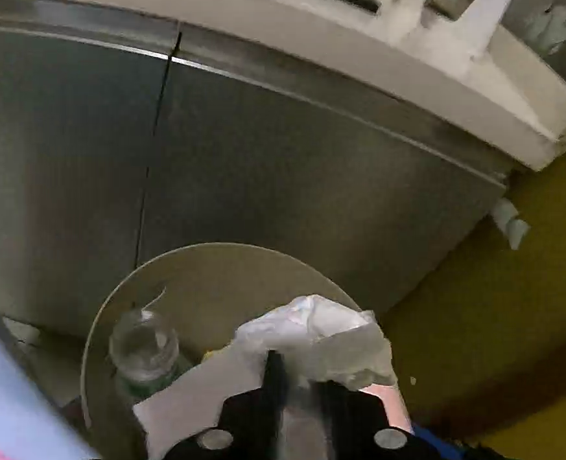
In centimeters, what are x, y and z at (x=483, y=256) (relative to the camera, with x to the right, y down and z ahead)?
(25.0, 3.1, 45.3)

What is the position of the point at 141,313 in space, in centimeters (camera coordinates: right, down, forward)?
(-8.9, 5.1, 23.5)

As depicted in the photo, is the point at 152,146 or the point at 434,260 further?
the point at 434,260

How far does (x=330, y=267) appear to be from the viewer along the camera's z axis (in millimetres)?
527

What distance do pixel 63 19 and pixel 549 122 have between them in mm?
502

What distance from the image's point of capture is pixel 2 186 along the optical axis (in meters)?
0.43

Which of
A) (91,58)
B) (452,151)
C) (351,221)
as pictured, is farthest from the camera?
(351,221)

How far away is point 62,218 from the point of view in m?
0.47

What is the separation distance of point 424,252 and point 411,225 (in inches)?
2.16

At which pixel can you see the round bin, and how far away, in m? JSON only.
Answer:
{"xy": [189, 268], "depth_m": 0.288}

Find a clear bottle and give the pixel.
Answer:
(143,346)

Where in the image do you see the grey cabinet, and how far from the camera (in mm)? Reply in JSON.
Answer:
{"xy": [47, 150], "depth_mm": 402}

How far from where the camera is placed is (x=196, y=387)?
137 millimetres

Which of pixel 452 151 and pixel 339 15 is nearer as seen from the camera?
pixel 339 15

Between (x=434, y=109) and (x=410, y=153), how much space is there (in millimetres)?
64

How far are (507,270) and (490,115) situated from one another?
184mm

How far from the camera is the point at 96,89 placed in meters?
0.35

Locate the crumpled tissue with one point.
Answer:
(325, 339)

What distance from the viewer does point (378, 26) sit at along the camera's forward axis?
320mm

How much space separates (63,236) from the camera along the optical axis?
496mm

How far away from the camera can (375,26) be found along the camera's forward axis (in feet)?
1.04
